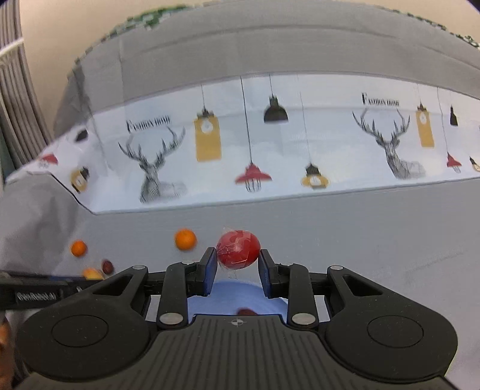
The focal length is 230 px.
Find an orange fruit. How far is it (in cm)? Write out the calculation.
Position in the image: (185, 238)
Endpoints: (185, 228), (185, 250)
Size in the image = 250 - 228 = 22 px
True size ~ 3.8 cm
Depth = focal length * true size / size in the image = 230 * 3.8 / 22 = 39.7 cm
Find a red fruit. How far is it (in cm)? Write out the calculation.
Position in the image: (237, 248)
Endpoints: (237, 230), (239, 268)
Size in the image = sqrt((239 - 237)**2 + (268 - 230)**2) = 38 px
True size ~ 2.5 cm
Depth = focal length * true size / size in the image = 230 * 2.5 / 38 = 15.1 cm
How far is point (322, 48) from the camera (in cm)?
43.7
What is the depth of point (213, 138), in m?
0.53
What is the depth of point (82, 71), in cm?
47.3
